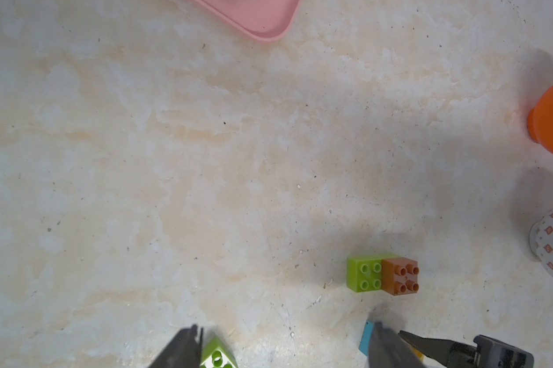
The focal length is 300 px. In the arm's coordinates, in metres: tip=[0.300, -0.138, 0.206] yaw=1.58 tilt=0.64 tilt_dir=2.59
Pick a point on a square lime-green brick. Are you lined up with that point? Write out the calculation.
Square lime-green brick: pixel (362, 265)
Spot straight below the gripper: (200, 239)
Gap right in the picture ~ 0.161 m
Gap up in the picture ~ -0.031 m
Picture right, in the arm's axes = (cos(yaw), sin(yaw)) = (cos(1.58), sin(1.58)) = (-0.009, 1.000)
Picture up, in the arm's axes = (-sin(yaw), cos(yaw)) = (-1.000, -0.009)
Move = gap right * picture right + gap up * picture up = 0.161 * (-0.009, 1.000) + (-0.031) * (-1.000, -0.009) = (0.030, 0.161) m
Target = tip + move = (0.300, -0.138) + (0.030, 0.161) = (0.330, 0.023) m
Distance to move = sqrt(0.030**2 + 0.161**2) = 0.164 m
Lined up (within 0.02 m)? 0.164 >= 0.02, so no
